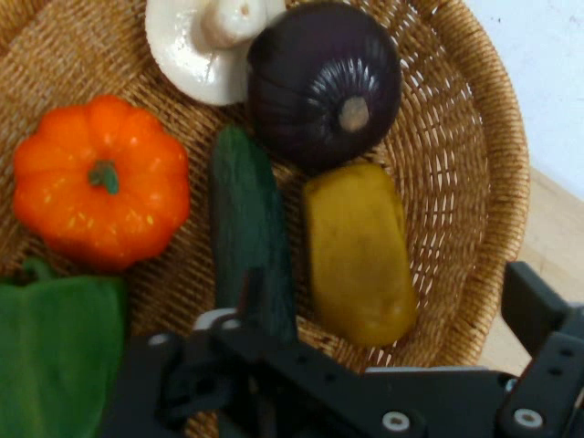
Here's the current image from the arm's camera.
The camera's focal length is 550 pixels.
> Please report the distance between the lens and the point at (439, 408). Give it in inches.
4.2in.
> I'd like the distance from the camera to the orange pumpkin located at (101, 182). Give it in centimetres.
25.1cm.
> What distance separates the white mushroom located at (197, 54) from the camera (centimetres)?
29.3cm.
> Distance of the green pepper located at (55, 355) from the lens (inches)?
8.9in.
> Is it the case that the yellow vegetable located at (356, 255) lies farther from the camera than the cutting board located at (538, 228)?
No.
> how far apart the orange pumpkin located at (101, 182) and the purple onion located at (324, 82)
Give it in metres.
0.112m.
